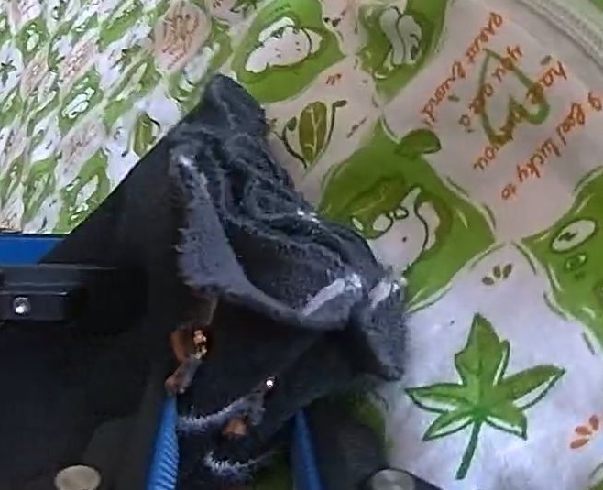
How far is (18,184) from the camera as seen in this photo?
326mm

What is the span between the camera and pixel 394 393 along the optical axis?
0.102 m

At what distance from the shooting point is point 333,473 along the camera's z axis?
8.3cm

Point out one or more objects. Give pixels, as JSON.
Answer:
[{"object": "pants", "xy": [281, 251]}]

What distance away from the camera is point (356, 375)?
10.0cm
